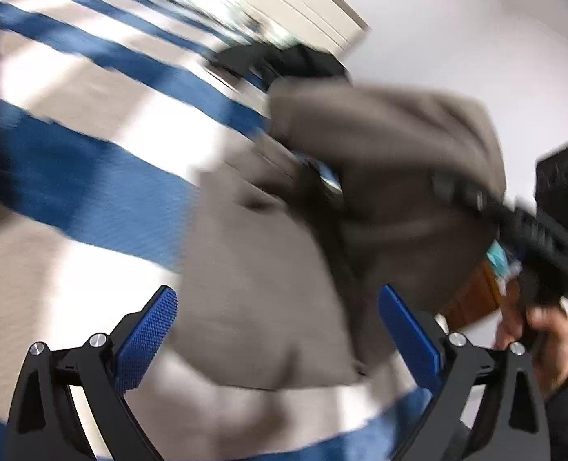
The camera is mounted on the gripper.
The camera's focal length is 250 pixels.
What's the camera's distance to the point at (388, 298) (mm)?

104 mm

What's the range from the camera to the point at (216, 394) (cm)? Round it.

17 cm

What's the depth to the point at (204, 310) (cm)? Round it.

20 cm

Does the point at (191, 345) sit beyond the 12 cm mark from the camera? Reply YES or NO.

YES

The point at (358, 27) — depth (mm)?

1293 mm

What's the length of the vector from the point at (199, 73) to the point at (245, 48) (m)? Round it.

0.24 m

